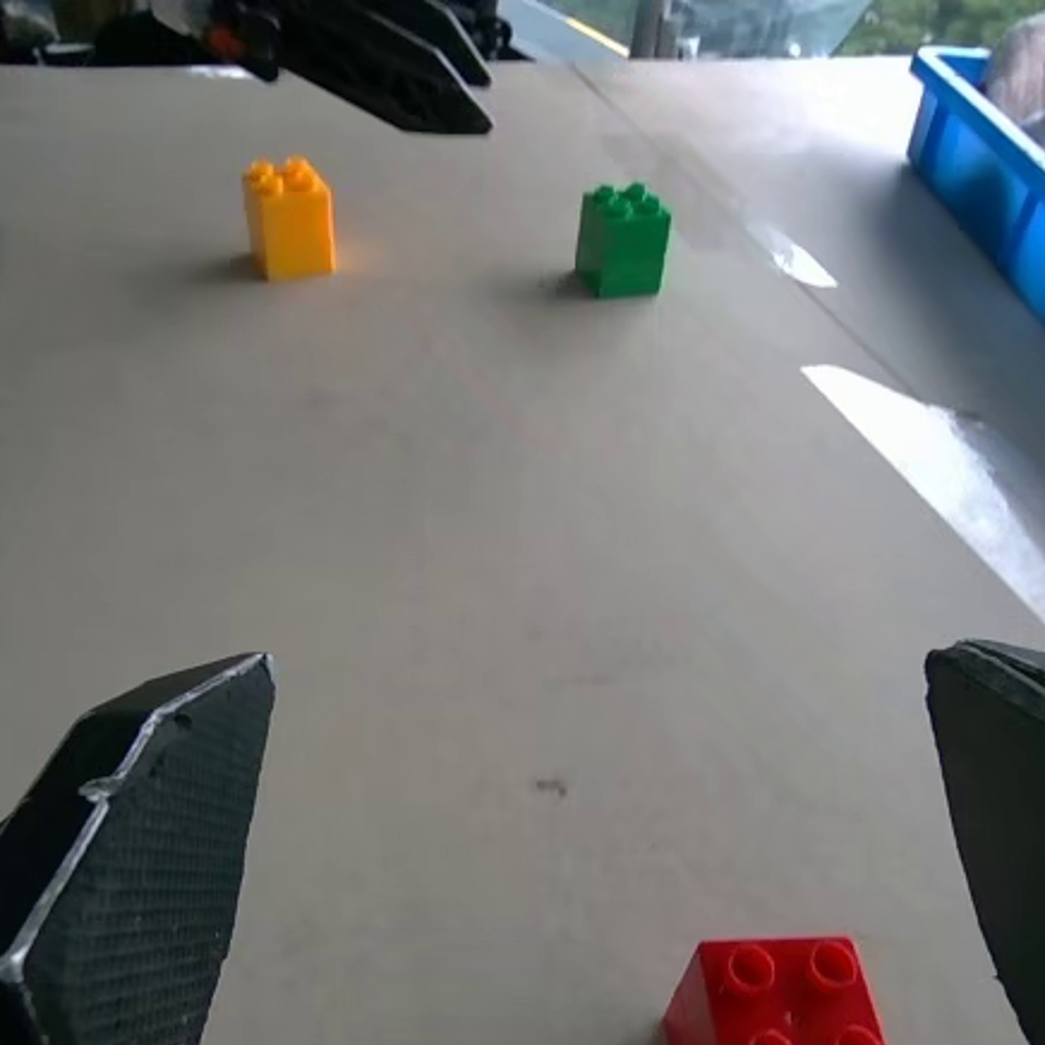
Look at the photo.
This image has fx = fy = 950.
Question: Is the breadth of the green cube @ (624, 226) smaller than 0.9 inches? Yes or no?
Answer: No

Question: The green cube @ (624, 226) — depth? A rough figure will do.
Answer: 15 inches

